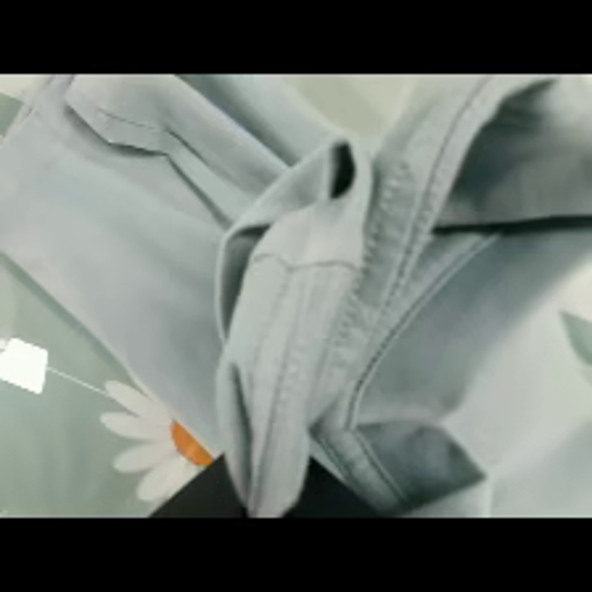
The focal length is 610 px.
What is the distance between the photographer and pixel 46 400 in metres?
0.373

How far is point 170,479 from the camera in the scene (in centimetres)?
36.9

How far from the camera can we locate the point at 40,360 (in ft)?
1.190

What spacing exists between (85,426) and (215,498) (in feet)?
0.821

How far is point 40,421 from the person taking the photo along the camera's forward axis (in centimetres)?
37.9

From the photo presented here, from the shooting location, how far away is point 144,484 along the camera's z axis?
0.376 m

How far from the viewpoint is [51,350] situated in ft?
1.176

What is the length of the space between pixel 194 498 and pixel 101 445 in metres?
0.248

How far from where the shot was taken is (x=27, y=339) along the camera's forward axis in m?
0.358

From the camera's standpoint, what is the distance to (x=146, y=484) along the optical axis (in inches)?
14.78

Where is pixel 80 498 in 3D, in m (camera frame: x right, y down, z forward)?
(-0.114, 0.109, 0.393)

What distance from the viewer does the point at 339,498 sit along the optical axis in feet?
0.467

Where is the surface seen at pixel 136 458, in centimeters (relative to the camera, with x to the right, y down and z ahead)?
(-7.4, 7.9, 37.1)

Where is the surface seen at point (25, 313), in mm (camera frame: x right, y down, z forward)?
(-134, -9, 351)
